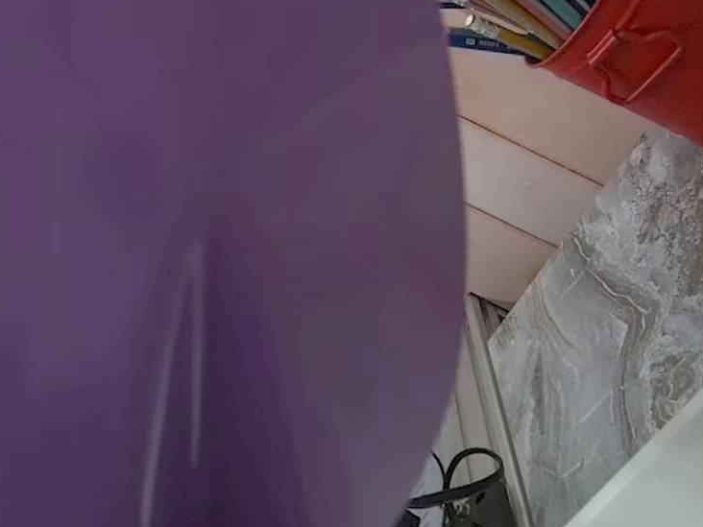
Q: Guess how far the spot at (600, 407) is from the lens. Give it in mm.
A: 413 millimeters
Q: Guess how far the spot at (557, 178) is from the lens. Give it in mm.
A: 576 millimeters
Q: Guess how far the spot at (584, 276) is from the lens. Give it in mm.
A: 490 millimeters
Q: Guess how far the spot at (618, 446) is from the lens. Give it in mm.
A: 383 millimeters
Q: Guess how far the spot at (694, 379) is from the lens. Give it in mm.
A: 348 millimeters
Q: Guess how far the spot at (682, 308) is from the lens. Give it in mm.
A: 386 millimeters
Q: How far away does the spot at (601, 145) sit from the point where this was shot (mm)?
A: 559 millimeters
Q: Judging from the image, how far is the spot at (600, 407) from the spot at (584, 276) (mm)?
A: 105 millimeters
